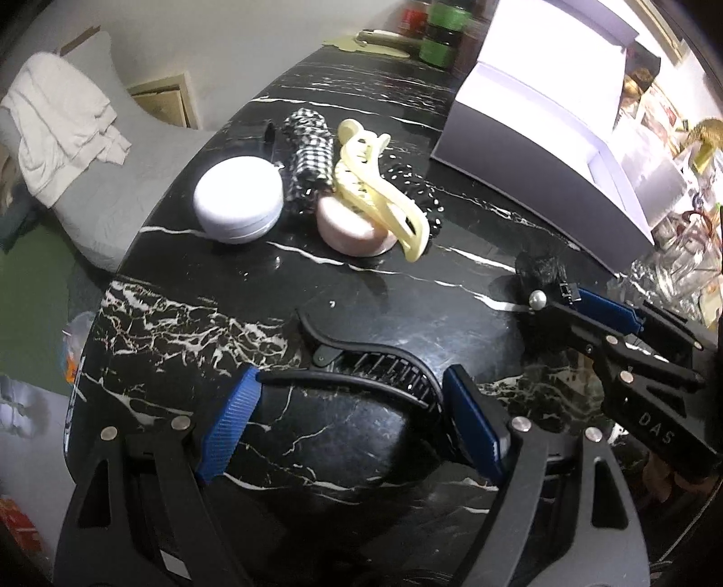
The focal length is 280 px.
In this photo, does pixel (x=395, y=365) lie less than 0.071m from the point the shot was taken from? Return a boolean. False
what depth is pixel (x=284, y=232) at Around 0.157m
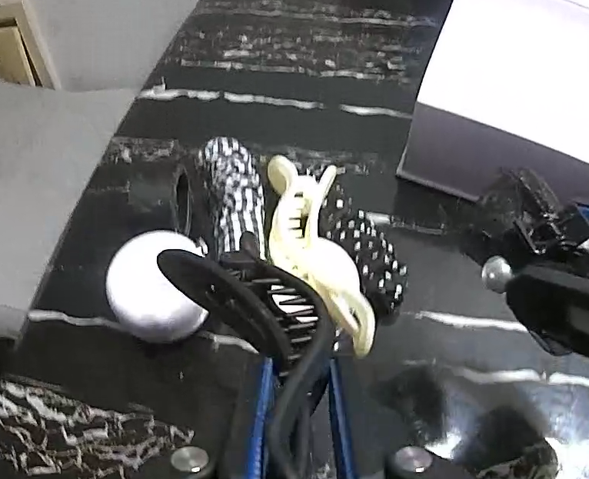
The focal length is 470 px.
In this photo, does pixel (x=191, y=277) lie less than 0.2m from the point the shot was taken from? Return a boolean. True
what depth is pixel (x=308, y=53) at Around 0.364m
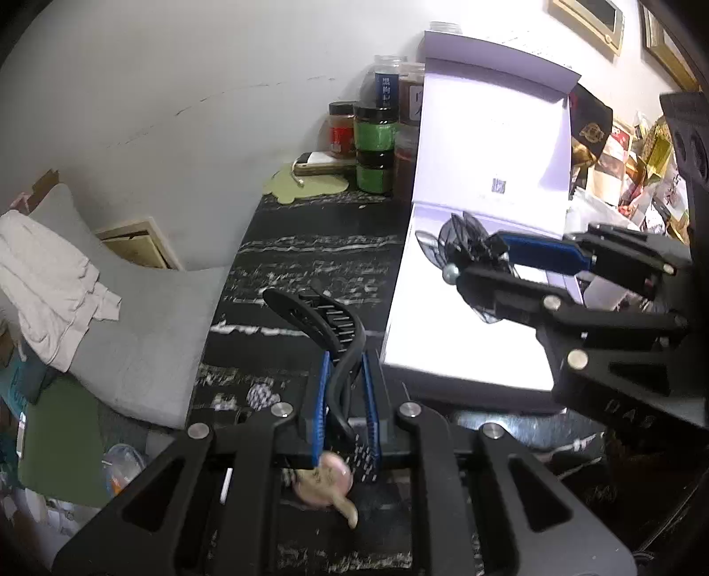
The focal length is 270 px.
In this photo, does pixel (x=321, y=262) lie less than 0.22m from the point the shot was taken from? Return a boolean. False
what depth is pixel (x=398, y=111) at Around 0.360m
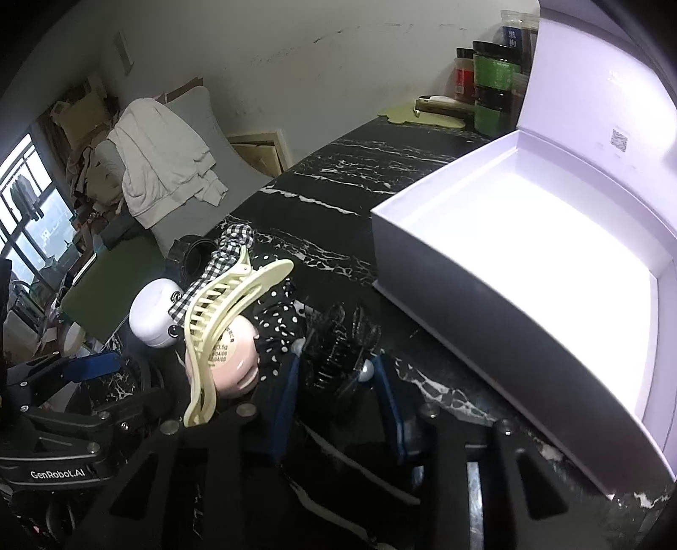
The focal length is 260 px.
In this photo, does pixel (x=342, y=176) lie less than 0.5m from the point the shot was taken from? Return a boolean. True
what depth is pixel (x=470, y=245) at Around 0.166m
